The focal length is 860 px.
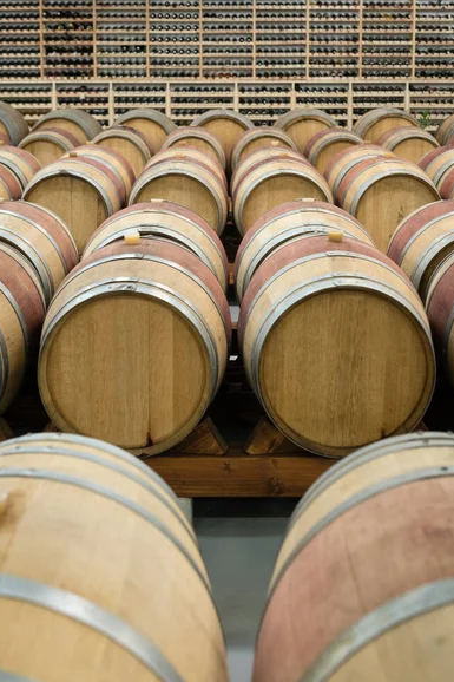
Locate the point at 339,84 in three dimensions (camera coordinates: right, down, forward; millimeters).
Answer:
(1535, -3515, 11776)

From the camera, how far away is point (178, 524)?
1736 mm

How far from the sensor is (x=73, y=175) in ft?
17.2

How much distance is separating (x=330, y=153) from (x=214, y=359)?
4527 millimetres

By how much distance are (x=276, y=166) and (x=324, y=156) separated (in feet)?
7.11

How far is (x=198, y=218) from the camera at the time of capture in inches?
158

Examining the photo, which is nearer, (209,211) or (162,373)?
(162,373)

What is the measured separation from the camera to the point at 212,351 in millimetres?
2959

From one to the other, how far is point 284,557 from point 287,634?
244mm

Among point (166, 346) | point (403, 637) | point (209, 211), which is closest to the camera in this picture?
point (403, 637)

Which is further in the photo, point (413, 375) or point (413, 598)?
point (413, 375)

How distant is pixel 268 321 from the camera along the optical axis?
9.56 feet

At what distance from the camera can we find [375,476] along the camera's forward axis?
1.64 meters

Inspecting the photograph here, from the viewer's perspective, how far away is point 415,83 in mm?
12565

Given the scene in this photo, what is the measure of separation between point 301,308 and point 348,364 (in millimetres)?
259

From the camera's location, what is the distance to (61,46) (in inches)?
509

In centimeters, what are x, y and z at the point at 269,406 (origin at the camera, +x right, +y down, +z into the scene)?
(15, 23, 298)

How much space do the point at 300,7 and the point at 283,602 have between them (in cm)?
1237

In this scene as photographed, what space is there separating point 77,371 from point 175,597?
160cm

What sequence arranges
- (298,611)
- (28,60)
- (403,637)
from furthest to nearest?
(28,60), (298,611), (403,637)

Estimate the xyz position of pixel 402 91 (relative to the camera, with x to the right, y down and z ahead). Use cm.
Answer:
(246, -349, 1203)

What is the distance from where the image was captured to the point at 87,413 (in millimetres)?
3032
